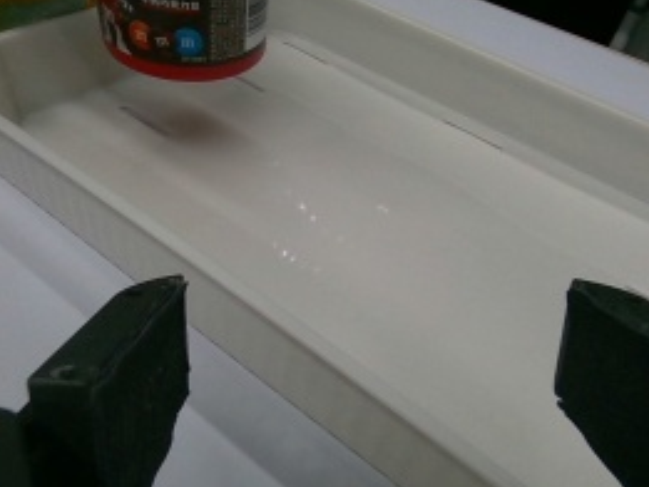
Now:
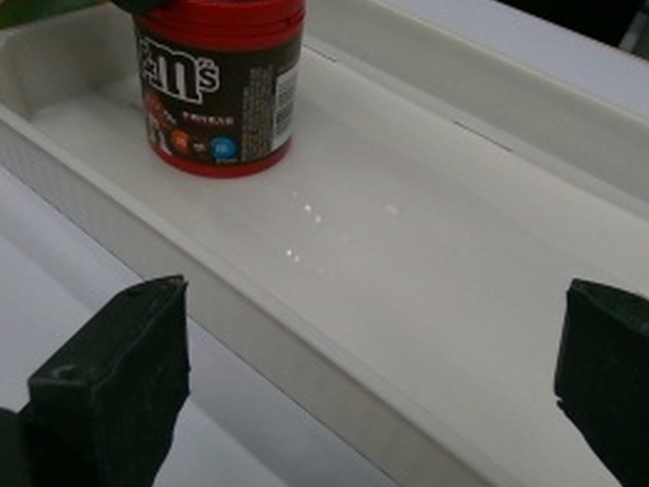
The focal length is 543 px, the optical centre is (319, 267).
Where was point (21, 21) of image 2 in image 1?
[10, 25]
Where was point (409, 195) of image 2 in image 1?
[400, 194]
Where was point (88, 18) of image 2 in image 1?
[78, 21]
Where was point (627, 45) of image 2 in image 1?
[618, 44]
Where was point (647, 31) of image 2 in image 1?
[638, 29]
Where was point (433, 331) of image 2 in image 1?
[426, 329]
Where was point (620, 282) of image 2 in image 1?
[611, 277]
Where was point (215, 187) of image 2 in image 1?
[206, 189]
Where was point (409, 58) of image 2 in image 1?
[399, 58]
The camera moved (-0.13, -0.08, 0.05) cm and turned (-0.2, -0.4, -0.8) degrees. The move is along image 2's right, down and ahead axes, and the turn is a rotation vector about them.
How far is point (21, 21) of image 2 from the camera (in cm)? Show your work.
Match in image 1: (10, 25)
Lens distortion: small
Corrected for the turn = (10, 25) rotated by (0.2, 0.4, 0.8) degrees = (18, 19)
Shift in x = 18 - 21 = -3 px, too small to triangulate
Depth by eye: about 23.1 cm
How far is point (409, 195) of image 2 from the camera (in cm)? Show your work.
Match in image 1: (400, 194)
Lens distortion: small
Corrected for the turn = (400, 194) rotated by (0.2, 0.4, 0.8) degrees = (405, 193)
Shift in x = 405 - 409 = -4 px, too small to triangulate
Depth by eye: about 24.4 cm
